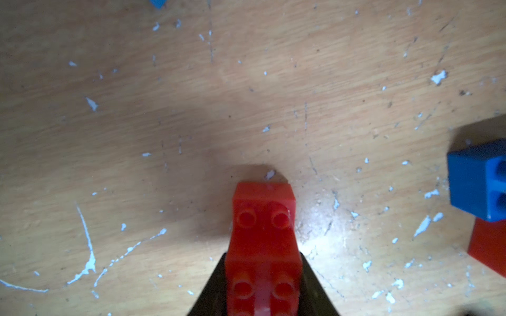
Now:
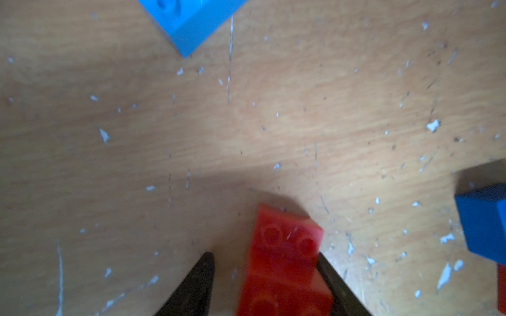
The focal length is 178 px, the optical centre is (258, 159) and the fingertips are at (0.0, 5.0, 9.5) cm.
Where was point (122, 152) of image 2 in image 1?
[113, 120]
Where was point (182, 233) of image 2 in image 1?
[181, 194]
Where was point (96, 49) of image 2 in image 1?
[61, 4]
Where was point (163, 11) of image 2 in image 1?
out of view
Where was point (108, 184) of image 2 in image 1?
[106, 152]
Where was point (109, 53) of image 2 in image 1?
[76, 9]
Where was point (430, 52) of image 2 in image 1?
out of view
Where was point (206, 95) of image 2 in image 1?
[187, 54]
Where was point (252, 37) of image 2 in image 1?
out of view
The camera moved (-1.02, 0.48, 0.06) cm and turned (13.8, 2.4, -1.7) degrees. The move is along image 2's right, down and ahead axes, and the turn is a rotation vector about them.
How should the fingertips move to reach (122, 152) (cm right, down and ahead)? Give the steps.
Match in image 1: (113, 120)
Lens distortion: small
With the camera's turn undone = (113, 120) rotated by (-13.8, -2.4, 1.7) degrees = (105, 158)
Shift in x = 105 − 122 = -17 px
Pixels from centre = 105 − 258 = -153 px
Depth = (focal length × move right − pixels from centre × move ahead) ÷ shift = (178 × (-1.02) − (-153) × 0.06) ÷ (-17) = (-181.56 − (-9.18)) ÷ (-17) = -172.38 ÷ (-17) = 10.1 cm
Right of the camera = (x − centre x) × depth ÷ focal length = (122 − 258) × 10.1 ÷ 178 = -7.7 cm
Down from the camera = (y − centre y) × depth ÷ focal length = (152 − 159) × 10.1 ÷ 178 = -0.4 cm
Offset = (right, down, depth) − fingertips = (-7.7, -0.4, 10.1) − (0.0, 5.0, 9.5) = (-7.7, -5.4, 0.6) cm
Between the fingers? no
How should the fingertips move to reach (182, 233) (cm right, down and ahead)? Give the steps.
Match in image 1: (181, 194)
Lens distortion: small
With the camera's turn undone = (181, 194) rotated by (-13.8, -2.4, 1.7) degrees = (163, 240)
Shift in x = 163 − 182 = -19 px
Pixels from centre = 163 − 258 = -95 px
Depth = (focal length × move right − pixels from centre × move ahead) ÷ shift = (178 × (-1.02) − (-95) × 0.06) ÷ (-19) = (-181.56 − (-5.7)) ÷ (-19) = -175.86 ÷ (-19) = 9.3 cm
Right of the camera ≈ -4.0 cm
Down from the camera ≈ 3.6 cm
Offset = (right, down, depth) − fingertips = (-4.0, 3.6, 9.3) − (0.0, 5.0, 9.5) = (-4.0, -1.4, -0.2) cm
Between the fingers? maybe
